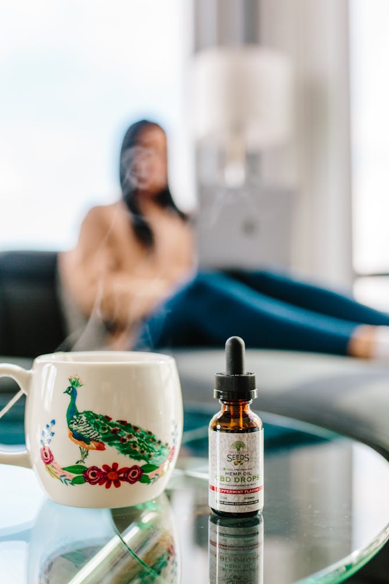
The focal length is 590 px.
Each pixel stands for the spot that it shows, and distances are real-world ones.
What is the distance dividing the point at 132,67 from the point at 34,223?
0.69 meters

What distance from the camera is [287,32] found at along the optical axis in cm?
248

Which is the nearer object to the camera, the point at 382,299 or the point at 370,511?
the point at 370,511

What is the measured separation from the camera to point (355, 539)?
302mm

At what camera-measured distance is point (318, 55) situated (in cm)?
247

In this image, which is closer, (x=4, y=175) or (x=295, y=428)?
(x=295, y=428)

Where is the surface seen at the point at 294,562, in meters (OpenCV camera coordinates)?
(0.05, 0.13, 0.28)

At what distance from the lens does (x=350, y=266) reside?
242 centimetres

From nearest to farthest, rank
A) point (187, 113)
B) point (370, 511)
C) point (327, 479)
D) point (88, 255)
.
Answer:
point (370, 511) → point (327, 479) → point (88, 255) → point (187, 113)

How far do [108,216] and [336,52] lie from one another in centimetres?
135

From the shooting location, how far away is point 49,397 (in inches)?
13.5

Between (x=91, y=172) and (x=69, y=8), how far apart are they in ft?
1.80

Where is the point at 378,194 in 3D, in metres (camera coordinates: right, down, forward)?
(0.73, -0.39, 2.33)

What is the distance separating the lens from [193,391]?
0.82 meters

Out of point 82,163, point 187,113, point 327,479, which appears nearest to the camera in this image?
point 327,479

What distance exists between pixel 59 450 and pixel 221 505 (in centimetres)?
10

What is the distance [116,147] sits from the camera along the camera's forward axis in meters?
1.87

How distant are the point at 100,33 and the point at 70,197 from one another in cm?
59

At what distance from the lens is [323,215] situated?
8.07ft

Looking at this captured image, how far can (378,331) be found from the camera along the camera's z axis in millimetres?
977

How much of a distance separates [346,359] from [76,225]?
1.08m

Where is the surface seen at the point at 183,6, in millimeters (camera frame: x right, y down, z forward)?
(-43, -1123, 2313)

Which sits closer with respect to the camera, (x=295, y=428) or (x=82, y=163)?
(x=295, y=428)
